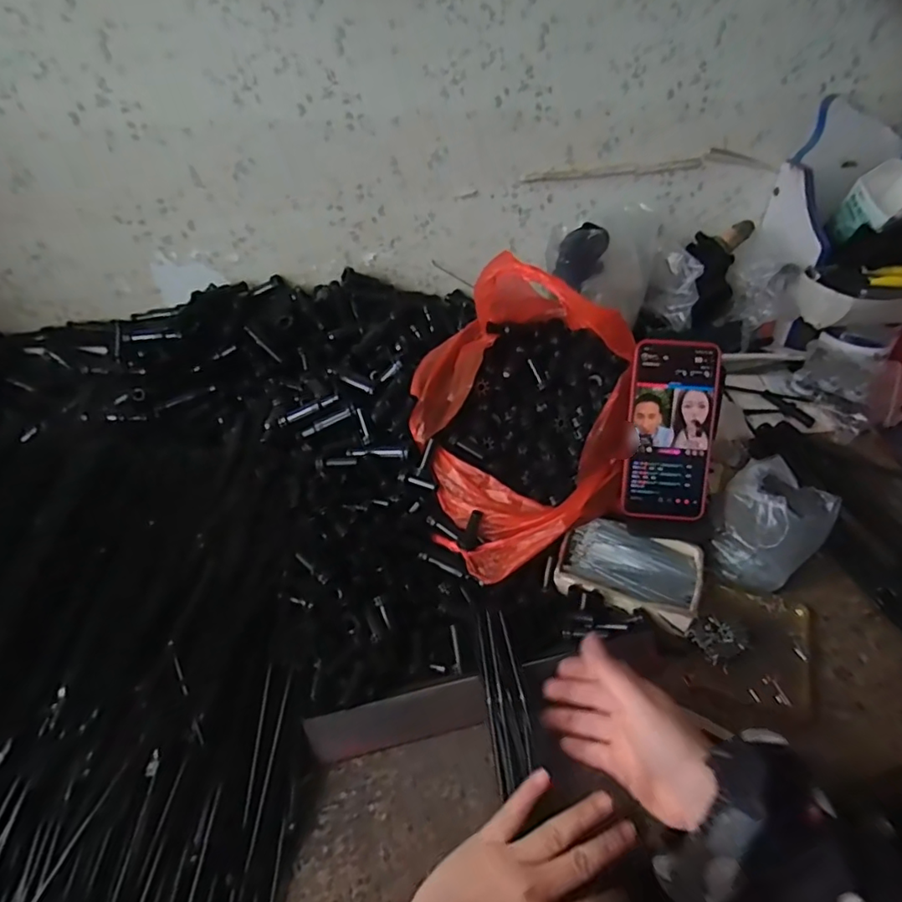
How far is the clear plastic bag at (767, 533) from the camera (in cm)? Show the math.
Edges: (790, 469), (717, 575)
True size across the view ≈ 12.6 cm
Size in pixels = √((790 - 717)² + (575 - 469)²) = 129 px
Focal length ≈ 560 px
Distance = focal length × true size / size in pixels = 560 × 12.6 / 129 = 54.7 cm
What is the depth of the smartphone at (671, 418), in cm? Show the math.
Edges: (680, 340), (664, 520)
True size across the view ≈ 16.7 cm
Size in pixels = √((680 - 664)² + (520 - 340)²) = 181 px
Distance = focal length × true size / size in pixels = 560 × 16.7 / 181 = 51.7 cm
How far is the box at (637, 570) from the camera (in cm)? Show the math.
Edges: (559, 549), (700, 596)
True size across the view ≈ 13.9 cm
Size in pixels = √((700 - 559)² + (596 - 549)²) = 149 px
Distance = focal length × true size / size in pixels = 560 × 13.9 / 149 = 52.2 cm
